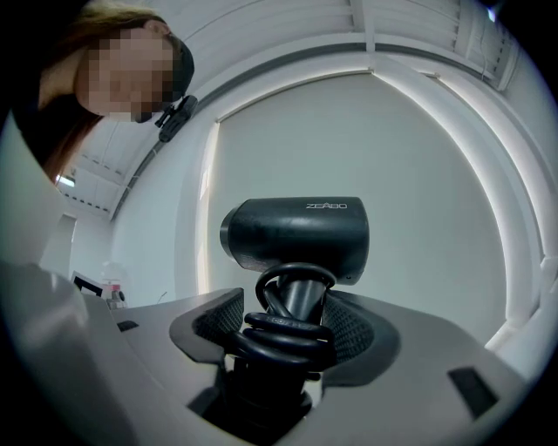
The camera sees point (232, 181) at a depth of 27.9 inches.
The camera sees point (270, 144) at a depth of 27.4 inches.
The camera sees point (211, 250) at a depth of 24.6 inches.
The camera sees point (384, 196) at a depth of 16.5 inches.
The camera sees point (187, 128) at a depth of 42.8 inches.
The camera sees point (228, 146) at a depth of 33.3 inches.
